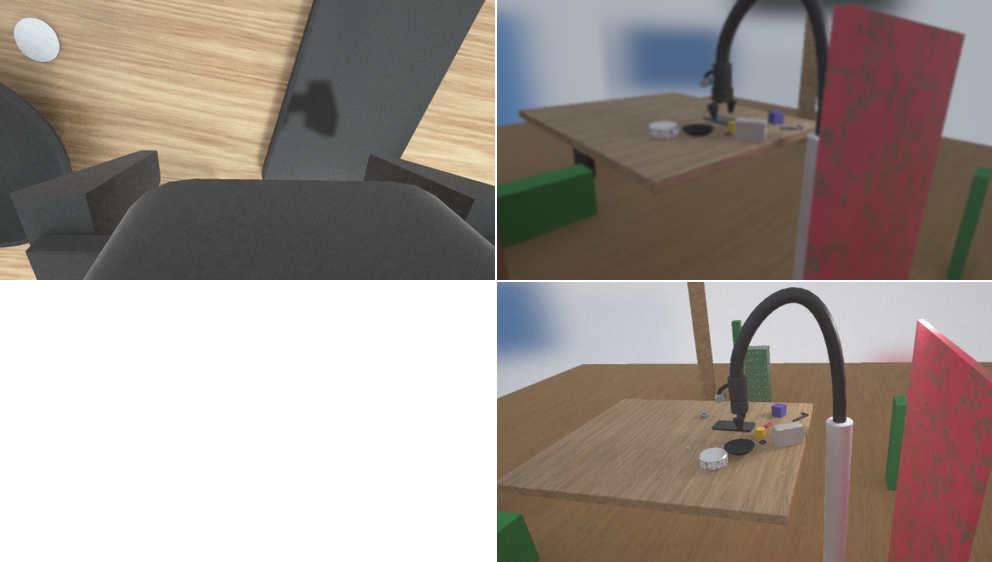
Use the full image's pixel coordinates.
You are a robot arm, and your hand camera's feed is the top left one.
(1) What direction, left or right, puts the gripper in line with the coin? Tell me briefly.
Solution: Left, no doubt.
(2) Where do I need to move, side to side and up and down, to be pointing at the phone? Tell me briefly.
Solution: Just 49 mm to the right and 31 mm up.
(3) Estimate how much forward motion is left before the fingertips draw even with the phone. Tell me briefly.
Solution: 26 mm from the fingertips.
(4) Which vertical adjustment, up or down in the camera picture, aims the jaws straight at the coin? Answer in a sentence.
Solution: That's a move up.
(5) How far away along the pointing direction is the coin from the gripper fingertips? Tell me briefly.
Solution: 27 mm along the approach axis.
